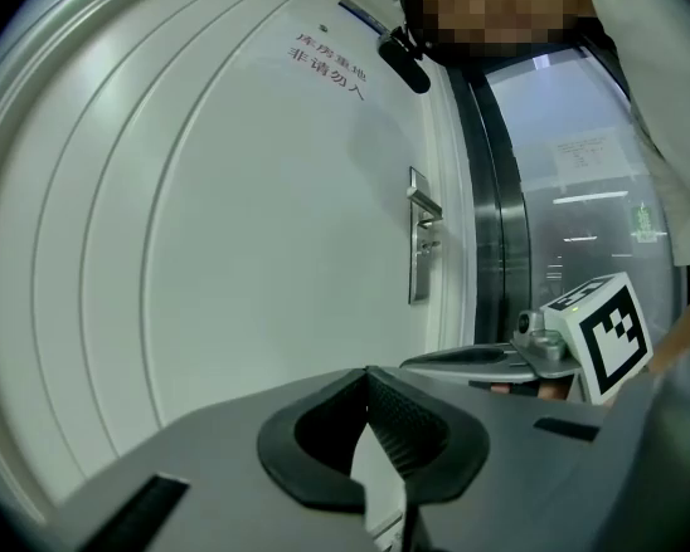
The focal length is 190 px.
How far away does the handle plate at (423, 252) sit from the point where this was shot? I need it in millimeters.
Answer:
419 millimeters
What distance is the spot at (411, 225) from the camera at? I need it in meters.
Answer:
0.408 meters
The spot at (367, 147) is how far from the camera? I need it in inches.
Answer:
13.1 inches
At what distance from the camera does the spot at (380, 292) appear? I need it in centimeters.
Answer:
34.4 centimeters
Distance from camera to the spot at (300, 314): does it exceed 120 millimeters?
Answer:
Yep
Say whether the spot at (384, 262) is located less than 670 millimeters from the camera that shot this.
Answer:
Yep
